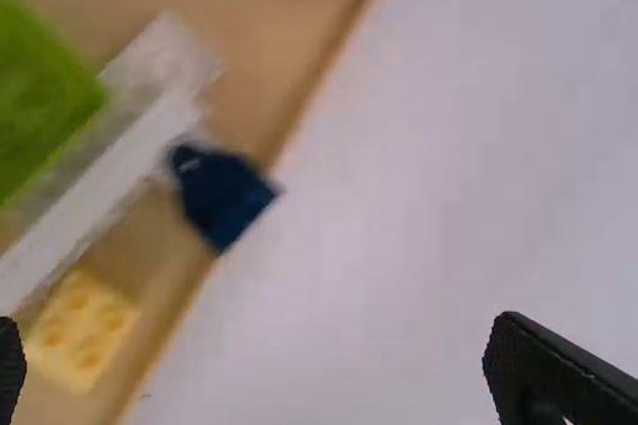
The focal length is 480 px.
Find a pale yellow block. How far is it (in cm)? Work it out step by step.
Position in the image: (81, 330)
Edges: (47, 377), (110, 285)
Size in pixels = √((110 - 47)² + (377 - 285)²) = 112 px
Real size ≈ 4.2 cm
Distance = focal length × real size / size in pixels = 480 × 4.2 / 112 = 18.0 cm
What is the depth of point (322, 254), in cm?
22.6
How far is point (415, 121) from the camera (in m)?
0.230
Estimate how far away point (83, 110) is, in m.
0.165
